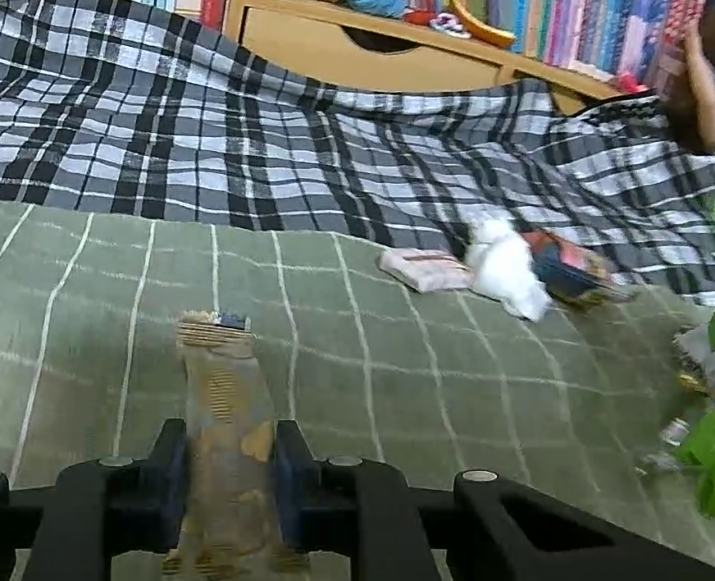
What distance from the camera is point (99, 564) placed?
6.4 cm

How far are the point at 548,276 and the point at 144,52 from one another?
1.181 feet

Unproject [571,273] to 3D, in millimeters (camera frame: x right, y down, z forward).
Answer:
(110, -8, 302)

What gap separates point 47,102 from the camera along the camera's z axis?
37.4 centimetres

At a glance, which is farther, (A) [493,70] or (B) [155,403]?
(A) [493,70]

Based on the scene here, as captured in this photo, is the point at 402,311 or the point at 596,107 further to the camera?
the point at 596,107

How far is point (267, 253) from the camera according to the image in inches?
11.26

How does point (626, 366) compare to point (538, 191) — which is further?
point (538, 191)

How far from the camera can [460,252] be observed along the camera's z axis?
0.344 meters

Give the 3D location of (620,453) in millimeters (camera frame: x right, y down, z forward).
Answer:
(117, 69, 245)

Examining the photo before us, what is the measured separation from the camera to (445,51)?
0.524m

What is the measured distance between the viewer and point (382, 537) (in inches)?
3.05

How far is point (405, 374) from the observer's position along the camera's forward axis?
244 mm

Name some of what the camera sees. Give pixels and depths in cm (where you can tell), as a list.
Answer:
- pink packet [426,268]: 29.3 cm
- clear wrapper [221,418]
- dark wrapper [571,268]: 30.2 cm
- white tissue [507,266]: 30.5 cm

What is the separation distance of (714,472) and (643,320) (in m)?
0.129

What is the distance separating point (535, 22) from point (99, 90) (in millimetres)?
400

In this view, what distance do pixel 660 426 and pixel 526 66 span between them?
1.259 ft

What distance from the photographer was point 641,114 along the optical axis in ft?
1.815
